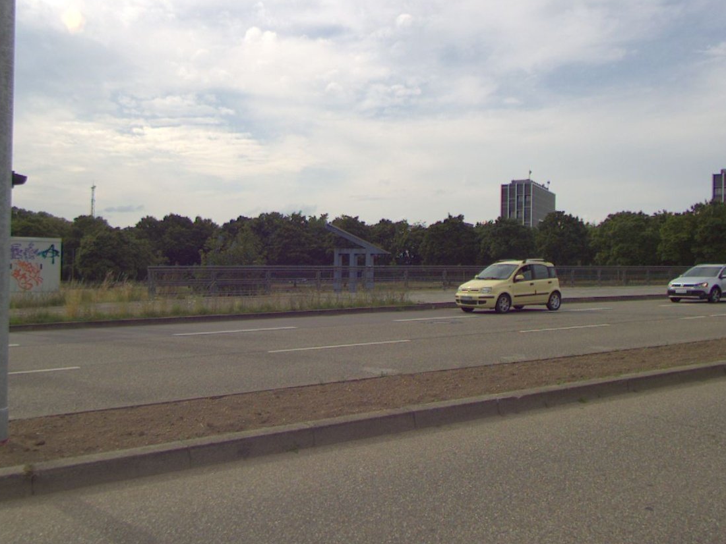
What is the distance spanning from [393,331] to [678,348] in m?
5.04

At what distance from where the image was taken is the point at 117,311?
53.1 feet

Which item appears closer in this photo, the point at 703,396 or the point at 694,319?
the point at 703,396

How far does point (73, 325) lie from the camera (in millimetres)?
14630

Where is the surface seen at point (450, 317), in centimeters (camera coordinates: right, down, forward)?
(210, 106, 1636)

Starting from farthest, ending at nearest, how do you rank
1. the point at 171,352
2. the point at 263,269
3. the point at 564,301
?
1. the point at 263,269
2. the point at 564,301
3. the point at 171,352

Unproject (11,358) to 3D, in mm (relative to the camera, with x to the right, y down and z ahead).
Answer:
(-5137, 1229, 9046)

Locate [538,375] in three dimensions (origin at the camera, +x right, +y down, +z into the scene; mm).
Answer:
(1827, 1048, 7143)

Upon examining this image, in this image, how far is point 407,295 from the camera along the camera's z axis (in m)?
22.1

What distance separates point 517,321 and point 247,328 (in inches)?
240

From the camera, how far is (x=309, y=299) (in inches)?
780

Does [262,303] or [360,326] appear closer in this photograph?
[360,326]

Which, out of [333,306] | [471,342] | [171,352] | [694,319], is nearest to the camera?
[171,352]

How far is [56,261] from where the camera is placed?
20355mm

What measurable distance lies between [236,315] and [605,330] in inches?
370

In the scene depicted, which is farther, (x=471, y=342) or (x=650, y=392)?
(x=471, y=342)

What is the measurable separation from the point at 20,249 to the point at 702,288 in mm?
24965

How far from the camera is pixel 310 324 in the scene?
14527mm

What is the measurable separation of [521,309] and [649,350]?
980 cm

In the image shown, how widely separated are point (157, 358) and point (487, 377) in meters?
4.81

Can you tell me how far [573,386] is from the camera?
6.89 metres

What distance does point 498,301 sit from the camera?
66.0 ft

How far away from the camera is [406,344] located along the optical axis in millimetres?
10847
